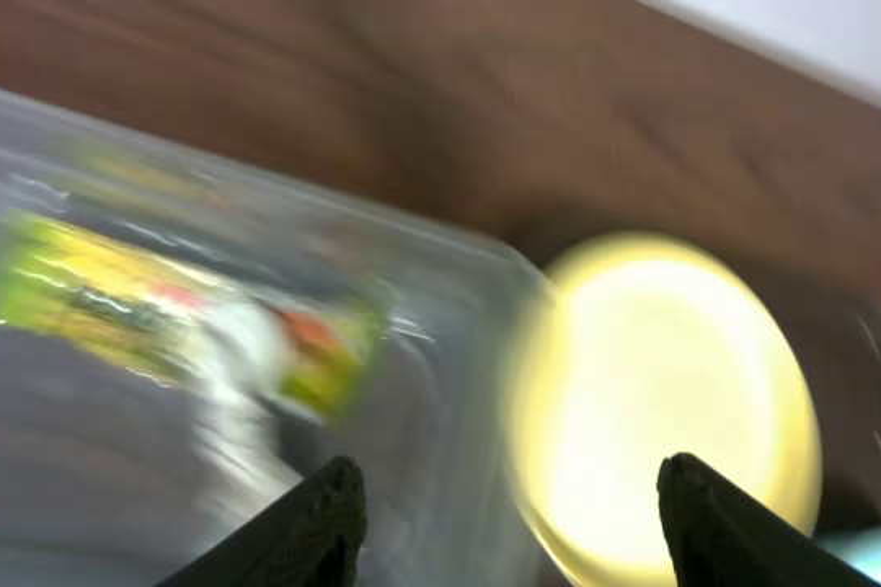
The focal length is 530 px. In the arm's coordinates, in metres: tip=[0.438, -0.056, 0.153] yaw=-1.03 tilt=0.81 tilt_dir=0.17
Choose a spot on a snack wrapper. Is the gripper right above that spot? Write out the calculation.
Snack wrapper: pixel (178, 302)
Spot straight below the gripper: (378, 460)
Gap right in the picture ~ -0.084 m
Gap up in the picture ~ 0.059 m
Picture right, in the arm's axes = (cos(yaw), sin(yaw)) = (cos(-1.03), sin(-1.03)) = (0.515, -0.857)
Picture up, in the arm's axes = (-sin(yaw), cos(yaw)) = (0.857, 0.515)
Move = gap right * picture right + gap up * picture up = -0.084 * (0.515, -0.857) + 0.059 * (0.857, 0.515) = (0.007, 0.102) m
Target = tip + move = (0.438, -0.056) + (0.007, 0.102) = (0.445, 0.046) m
Length of the move = sqrt(0.007**2 + 0.102**2) = 0.102 m
Lined up (within 0.02 m)? 0.102 >= 0.02, so no
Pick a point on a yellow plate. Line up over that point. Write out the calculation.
Yellow plate: pixel (668, 408)
Spot straight below the gripper: (378, 460)
Gap right in the picture ~ 0.154 m
Gap up in the picture ~ 0.029 m
Picture right, in the arm's axes = (cos(yaw), sin(yaw)) = (cos(-1.03), sin(-1.03)) = (0.515, -0.857)
Picture up, in the arm's axes = (-sin(yaw), cos(yaw)) = (0.857, 0.515)
Move = gap right * picture right + gap up * picture up = 0.154 * (0.515, -0.857) + 0.029 * (0.857, 0.515) = (0.104, -0.117) m
Target = tip + move = (0.438, -0.056) + (0.104, -0.117) = (0.542, -0.173) m
Length of the move = sqrt(0.104**2 + (-0.117)**2) = 0.157 m
Lined up to begin with (within 0.02 m)? 0.157 >= 0.02, so no
